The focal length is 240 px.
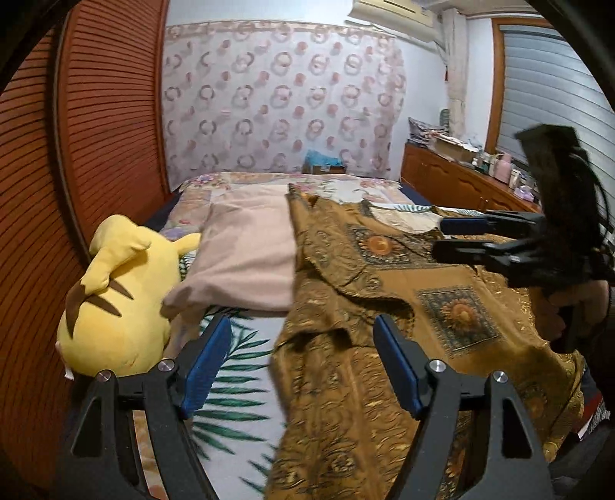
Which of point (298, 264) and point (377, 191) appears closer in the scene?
point (298, 264)

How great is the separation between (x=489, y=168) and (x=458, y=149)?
32.1cm

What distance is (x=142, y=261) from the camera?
1.355 feet

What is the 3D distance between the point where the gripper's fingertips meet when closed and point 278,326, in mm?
83

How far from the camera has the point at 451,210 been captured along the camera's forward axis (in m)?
0.471

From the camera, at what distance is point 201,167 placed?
6.126 ft

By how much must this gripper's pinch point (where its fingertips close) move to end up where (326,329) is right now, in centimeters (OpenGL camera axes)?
(2.0, -2.2, -5.8)

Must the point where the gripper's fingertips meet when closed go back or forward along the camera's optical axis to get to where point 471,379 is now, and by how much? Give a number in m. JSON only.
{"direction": "back", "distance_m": 0.067}

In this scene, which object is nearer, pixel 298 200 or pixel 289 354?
pixel 289 354

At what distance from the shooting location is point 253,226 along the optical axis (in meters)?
0.280

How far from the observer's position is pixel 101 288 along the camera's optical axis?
0.303 meters

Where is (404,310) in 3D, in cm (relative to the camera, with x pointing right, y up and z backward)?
(10.6, -5.2, -22.4)

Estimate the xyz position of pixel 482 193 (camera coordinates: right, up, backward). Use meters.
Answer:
(1.258, 0.458, -1.252)

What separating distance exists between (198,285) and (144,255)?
0.321m

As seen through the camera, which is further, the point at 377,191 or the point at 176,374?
the point at 377,191

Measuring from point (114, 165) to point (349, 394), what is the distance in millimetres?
887

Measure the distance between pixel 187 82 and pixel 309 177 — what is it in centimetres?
139.4

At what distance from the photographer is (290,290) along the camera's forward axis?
221 mm

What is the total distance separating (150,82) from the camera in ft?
2.205

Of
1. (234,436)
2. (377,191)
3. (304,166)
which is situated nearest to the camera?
(234,436)

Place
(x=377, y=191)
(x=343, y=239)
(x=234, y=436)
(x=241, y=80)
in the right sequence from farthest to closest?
(x=241, y=80)
(x=377, y=191)
(x=343, y=239)
(x=234, y=436)

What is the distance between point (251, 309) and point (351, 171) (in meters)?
2.151

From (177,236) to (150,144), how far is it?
1.853 feet

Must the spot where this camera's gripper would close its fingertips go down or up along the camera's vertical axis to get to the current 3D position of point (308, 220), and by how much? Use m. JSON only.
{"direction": "up", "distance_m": 0.085}

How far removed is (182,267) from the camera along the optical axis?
514 millimetres

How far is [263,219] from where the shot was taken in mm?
293

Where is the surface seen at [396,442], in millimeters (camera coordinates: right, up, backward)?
(67, -130, -121)
